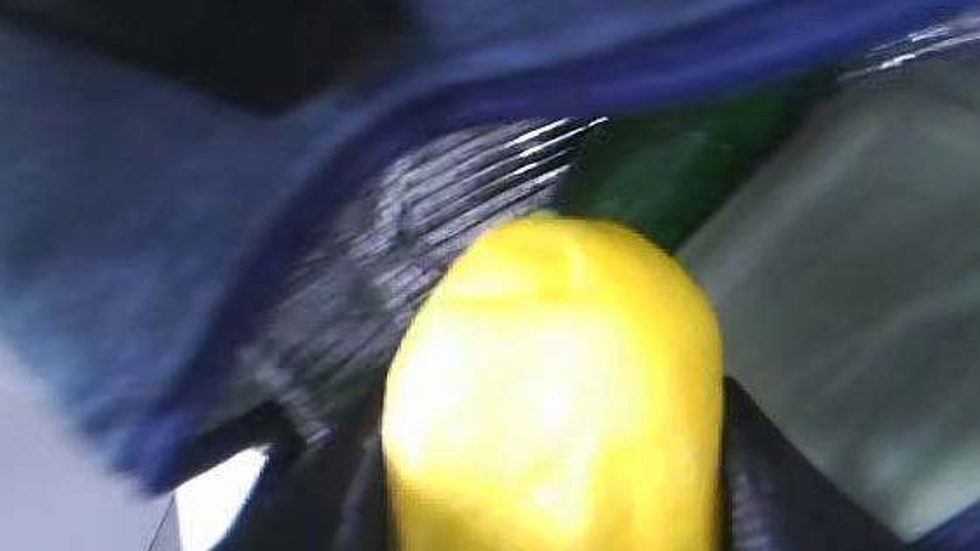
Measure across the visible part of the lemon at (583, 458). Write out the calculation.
Actual span ≈ 3.7 cm
Edge pixels: (386, 458), (722, 458)
Span in the image = 722 - 386 = 336 px
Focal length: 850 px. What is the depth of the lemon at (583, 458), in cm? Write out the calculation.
Depth = focal length × actual span / span in the image = 850 × 3.7 / 336 = 9.4 cm
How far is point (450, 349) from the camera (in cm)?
9.2
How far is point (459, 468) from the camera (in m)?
0.088
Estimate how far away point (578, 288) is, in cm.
9.3
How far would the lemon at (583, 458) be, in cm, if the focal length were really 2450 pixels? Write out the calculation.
Depth = focal length × actual span / span in the image = 2450 × 3.7 / 336 = 27.0 cm
